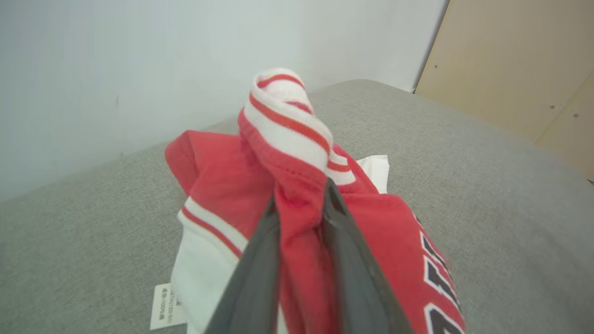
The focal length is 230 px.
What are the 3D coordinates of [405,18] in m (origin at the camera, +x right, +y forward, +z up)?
(0.397, 0.794, 0.581)

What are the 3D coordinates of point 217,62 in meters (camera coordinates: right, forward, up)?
(-0.160, 0.444, 0.231)

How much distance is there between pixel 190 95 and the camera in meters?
0.439

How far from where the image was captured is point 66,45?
28.5cm

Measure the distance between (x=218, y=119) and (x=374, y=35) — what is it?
59.4cm

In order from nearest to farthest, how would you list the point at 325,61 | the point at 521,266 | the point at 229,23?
the point at 521,266 → the point at 229,23 → the point at 325,61

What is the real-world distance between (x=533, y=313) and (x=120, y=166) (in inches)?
15.89

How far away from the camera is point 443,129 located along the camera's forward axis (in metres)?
0.380

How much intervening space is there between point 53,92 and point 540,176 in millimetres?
723

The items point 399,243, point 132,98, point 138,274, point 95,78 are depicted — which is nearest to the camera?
point 399,243

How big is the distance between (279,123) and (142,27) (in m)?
0.400

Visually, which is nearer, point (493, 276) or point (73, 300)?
point (73, 300)

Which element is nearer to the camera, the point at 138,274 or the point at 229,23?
the point at 138,274

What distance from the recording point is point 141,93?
0.380 m

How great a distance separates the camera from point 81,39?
0.293 metres

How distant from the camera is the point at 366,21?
67.2cm

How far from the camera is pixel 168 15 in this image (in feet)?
1.150

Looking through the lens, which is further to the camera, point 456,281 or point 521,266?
point 521,266

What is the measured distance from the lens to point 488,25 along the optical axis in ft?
2.735

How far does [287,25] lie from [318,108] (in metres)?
0.272

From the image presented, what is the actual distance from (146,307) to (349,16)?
76.3 cm

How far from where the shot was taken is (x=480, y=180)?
0.927ft

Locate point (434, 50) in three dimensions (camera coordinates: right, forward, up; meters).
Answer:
(0.638, 1.008, 0.585)
